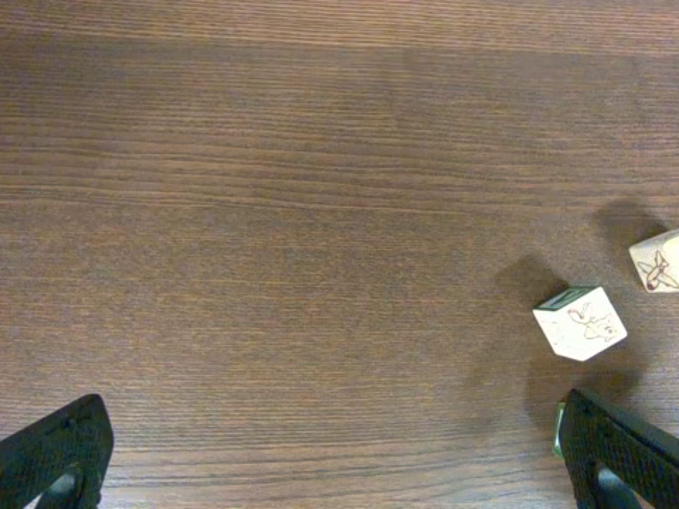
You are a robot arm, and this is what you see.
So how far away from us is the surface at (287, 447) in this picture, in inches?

Roughly 10.5 inches from the viewpoint.

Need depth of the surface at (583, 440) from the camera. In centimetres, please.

That's 8.7 centimetres.

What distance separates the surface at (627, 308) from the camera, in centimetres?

28.0 centimetres, roughly.

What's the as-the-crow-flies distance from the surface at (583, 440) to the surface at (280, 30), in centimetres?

Looks like 28.4 centimetres.

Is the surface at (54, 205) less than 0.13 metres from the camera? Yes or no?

no

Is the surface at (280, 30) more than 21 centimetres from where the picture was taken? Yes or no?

yes

